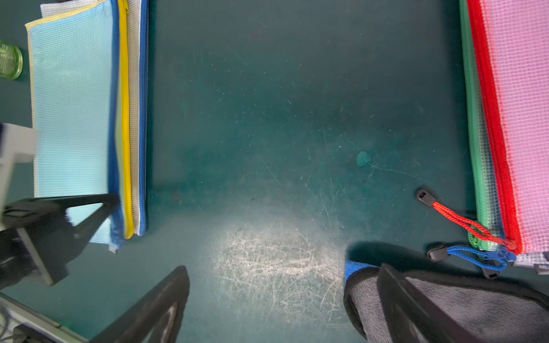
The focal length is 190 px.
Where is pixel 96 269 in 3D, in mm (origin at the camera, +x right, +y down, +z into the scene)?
(-301, 157, 325)

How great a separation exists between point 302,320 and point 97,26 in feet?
1.606

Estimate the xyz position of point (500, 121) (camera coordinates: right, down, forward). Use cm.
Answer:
(19.3, -3.9, 16.3)

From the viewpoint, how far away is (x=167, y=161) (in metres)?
0.282

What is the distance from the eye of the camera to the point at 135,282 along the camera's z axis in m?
0.301

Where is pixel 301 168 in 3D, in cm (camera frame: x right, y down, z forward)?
(3.3, -0.2, 23.1)

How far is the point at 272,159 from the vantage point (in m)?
0.240

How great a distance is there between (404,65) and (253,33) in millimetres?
177

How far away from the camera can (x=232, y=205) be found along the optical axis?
0.838 ft

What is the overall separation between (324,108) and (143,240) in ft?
1.042

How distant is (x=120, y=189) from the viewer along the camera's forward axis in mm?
277

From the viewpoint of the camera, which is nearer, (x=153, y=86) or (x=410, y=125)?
(x=410, y=125)

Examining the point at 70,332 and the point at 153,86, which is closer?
the point at 153,86

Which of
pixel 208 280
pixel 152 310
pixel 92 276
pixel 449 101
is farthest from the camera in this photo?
pixel 92 276

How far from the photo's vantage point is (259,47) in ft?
0.789

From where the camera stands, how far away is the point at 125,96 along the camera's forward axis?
280 millimetres

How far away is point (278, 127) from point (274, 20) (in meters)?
0.122

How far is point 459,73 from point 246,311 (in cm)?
34.5

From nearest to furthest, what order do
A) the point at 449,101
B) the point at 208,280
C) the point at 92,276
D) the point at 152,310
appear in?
the point at 152,310 → the point at 449,101 → the point at 208,280 → the point at 92,276

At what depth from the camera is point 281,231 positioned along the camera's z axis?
0.782 feet

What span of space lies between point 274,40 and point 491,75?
0.695 feet

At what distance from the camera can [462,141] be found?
0.618 feet

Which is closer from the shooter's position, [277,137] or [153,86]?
[277,137]
